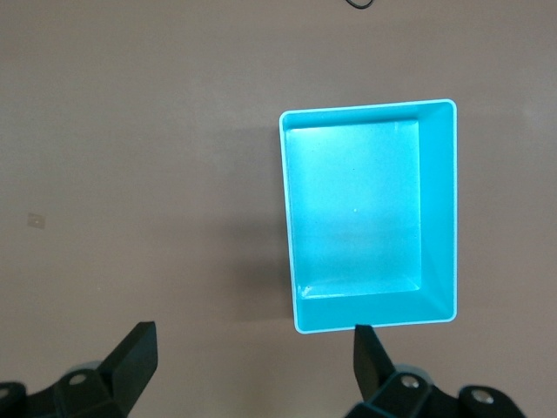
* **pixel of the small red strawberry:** no small red strawberry in this image
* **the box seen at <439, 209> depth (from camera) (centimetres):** 50.6
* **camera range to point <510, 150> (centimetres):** 56.1
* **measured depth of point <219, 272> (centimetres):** 58.6
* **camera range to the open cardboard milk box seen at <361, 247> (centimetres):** can't see any open cardboard milk box
